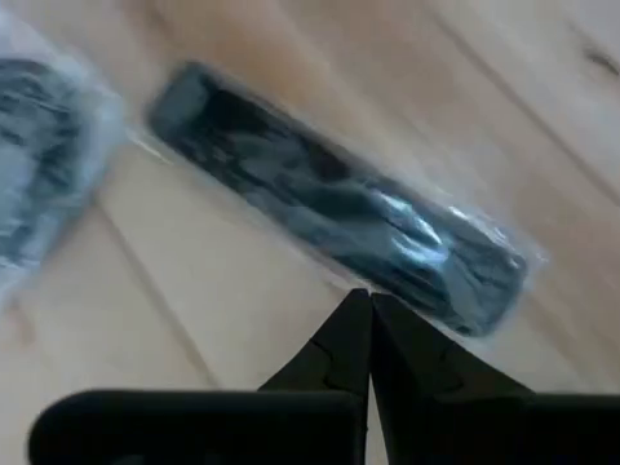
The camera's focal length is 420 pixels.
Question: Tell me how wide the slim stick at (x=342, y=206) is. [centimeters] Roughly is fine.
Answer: 3 cm

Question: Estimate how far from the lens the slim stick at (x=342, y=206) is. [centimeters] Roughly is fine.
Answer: 13 cm

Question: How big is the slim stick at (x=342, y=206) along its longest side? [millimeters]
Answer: 129 mm

